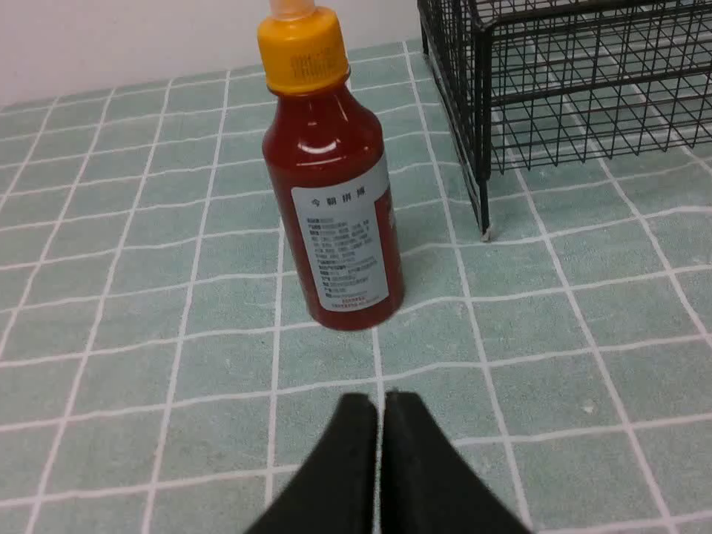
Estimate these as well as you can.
Q1. Work out how far the surface at (158,202) is from the camera's viewpoint.
A1. ~42.8 cm

Q2. What's the distance from my viewpoint to the surface at (496,325)?
A2. ~31.0 cm

Q3. How far does the surface at (306,331) sit from the surface at (496,325)?
A3. ~9.1 cm

Q4. Quick one: depth of the surface at (631,120)?
A4. ~42.3 cm

Q5. Compute the depth of the surface at (239,213) in camera coordinates.
A5. ~40.6 cm

